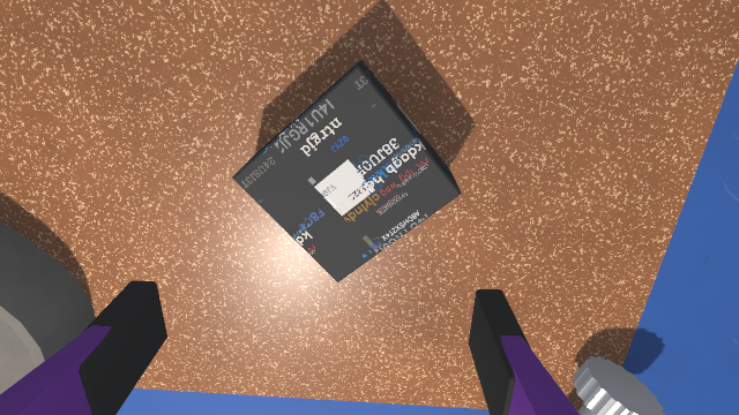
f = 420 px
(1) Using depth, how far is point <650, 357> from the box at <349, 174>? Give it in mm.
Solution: Just about 195 mm.
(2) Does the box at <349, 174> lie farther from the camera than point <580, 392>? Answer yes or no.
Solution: no
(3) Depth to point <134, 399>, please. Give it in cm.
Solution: Around 24.5 cm.
